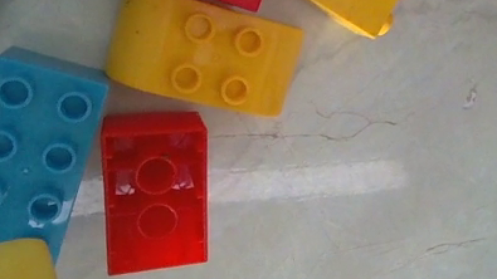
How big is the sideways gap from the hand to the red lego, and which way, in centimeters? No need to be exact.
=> left by 4 centimetres
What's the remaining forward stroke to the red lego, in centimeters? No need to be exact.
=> 6 centimetres
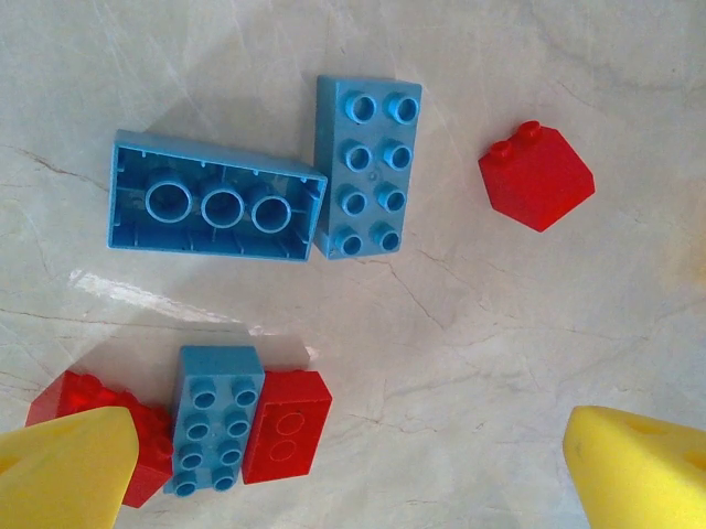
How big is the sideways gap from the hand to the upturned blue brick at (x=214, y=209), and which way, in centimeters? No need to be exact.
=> left by 4 centimetres
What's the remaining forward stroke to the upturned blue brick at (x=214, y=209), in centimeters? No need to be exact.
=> 7 centimetres
